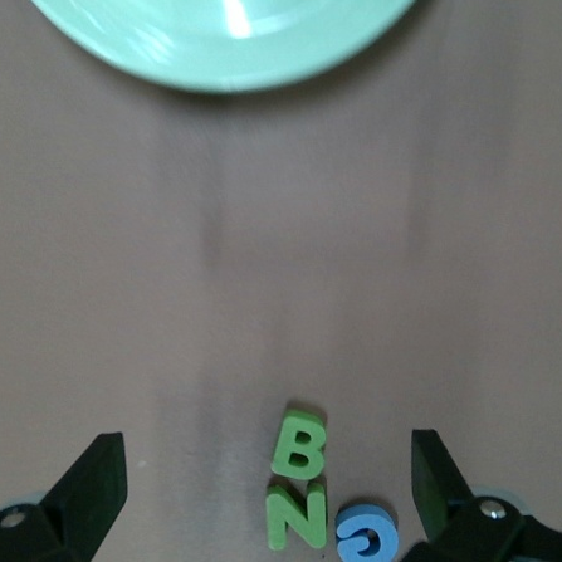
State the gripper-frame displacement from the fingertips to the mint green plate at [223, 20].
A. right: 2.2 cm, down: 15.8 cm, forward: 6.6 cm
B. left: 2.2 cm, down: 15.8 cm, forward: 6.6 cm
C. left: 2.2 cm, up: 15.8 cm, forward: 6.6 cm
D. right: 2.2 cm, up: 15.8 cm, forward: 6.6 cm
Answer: C.
